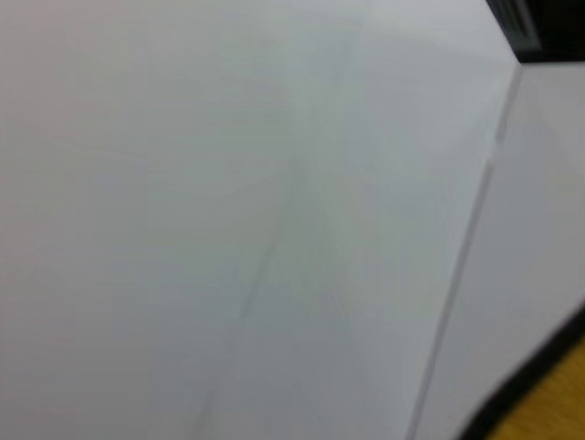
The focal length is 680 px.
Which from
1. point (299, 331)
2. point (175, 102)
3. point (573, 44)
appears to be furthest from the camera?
point (573, 44)

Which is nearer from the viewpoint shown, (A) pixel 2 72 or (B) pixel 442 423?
(A) pixel 2 72

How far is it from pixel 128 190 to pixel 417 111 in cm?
48.6

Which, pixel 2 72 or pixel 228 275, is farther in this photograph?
pixel 228 275

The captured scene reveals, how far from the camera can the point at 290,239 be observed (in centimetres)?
71.5

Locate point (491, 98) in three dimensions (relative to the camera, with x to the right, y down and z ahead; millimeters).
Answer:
(315, -193, 1097)

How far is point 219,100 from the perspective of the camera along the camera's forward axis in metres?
0.64

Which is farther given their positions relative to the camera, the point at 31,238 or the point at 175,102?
the point at 175,102

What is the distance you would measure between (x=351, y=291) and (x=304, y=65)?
0.26 meters

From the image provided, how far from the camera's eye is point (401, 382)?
2.860 feet

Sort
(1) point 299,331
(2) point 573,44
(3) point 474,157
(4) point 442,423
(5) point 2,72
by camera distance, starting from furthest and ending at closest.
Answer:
(2) point 573,44
(3) point 474,157
(4) point 442,423
(1) point 299,331
(5) point 2,72

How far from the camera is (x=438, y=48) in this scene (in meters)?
0.97

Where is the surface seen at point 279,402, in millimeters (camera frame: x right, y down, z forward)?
(-13, 186, 693)

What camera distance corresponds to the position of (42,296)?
494 millimetres

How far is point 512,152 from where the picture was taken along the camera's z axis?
108.3 centimetres

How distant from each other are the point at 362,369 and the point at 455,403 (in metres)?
0.17

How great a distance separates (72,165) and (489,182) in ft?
2.38

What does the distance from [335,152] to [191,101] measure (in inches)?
8.61

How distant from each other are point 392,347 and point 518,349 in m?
0.18

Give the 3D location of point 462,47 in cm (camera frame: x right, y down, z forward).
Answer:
(25.0, -25.4, 102.2)

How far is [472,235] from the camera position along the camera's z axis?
3.377ft

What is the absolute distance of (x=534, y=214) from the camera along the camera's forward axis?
1006 mm

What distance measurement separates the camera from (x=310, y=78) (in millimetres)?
746
